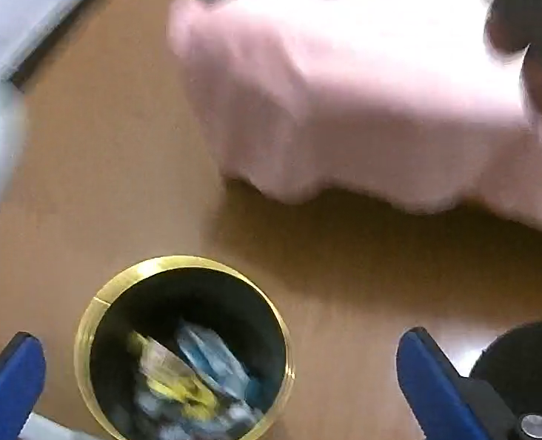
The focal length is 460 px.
1. How far apart are the spot at pixel x=431, y=81 and the pink blanket @ x=363, y=99 in real space, point to point, in mm? A rough figure will do.
about 98 millimetres
